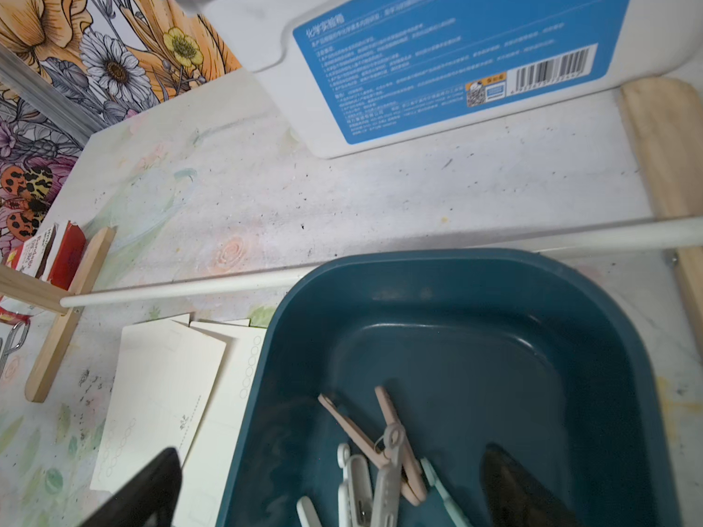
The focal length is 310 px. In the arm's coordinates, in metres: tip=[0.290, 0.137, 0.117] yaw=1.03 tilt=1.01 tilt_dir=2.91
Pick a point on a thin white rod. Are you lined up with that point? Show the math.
Thin white rod: at (689, 231)
Spot straight below the gripper: (406, 457)
Offset right in the image ~ 0.149 m
Offset up in the image ~ 0.092 m
Image right, in the arm's axes = (cos(yaw), sin(yaw)) = (cos(1.03), sin(1.03)) = (0.515, 0.857)
Image up, in the arm's axes = (-sin(yaw), cos(yaw)) = (-0.857, 0.515)
Move = offset right * image right + offset up * image up = 0.149 * (0.515, 0.857) + 0.092 * (-0.857, 0.515) = (-0.002, 0.175) m
Target = tip + move = (0.290, 0.137) + (-0.002, 0.175) = (0.288, 0.312) m
Length of the move = sqrt((-0.002)**2 + 0.175**2) = 0.175 m
Lined up (within 0.02 m)? 0.175 >= 0.02, so no
